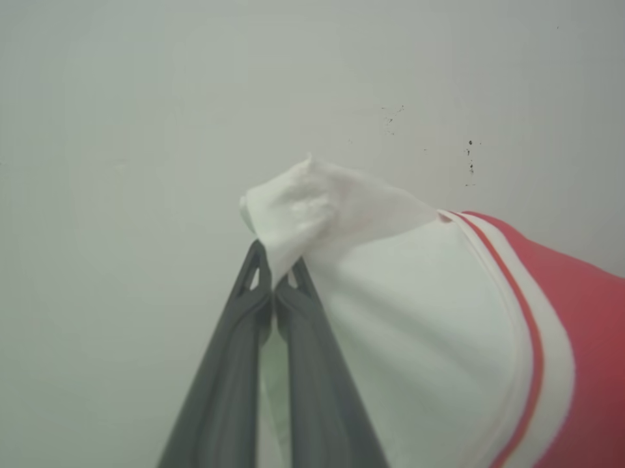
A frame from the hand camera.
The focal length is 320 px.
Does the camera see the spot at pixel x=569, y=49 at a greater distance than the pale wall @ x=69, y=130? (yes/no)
yes

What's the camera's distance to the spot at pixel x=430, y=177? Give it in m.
0.361 m

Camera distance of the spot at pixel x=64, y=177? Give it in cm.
33.8 cm

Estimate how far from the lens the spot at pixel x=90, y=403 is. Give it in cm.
36.3 cm

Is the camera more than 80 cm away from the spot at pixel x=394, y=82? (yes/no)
no

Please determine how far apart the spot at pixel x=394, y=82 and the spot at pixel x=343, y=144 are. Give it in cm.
10.4 cm

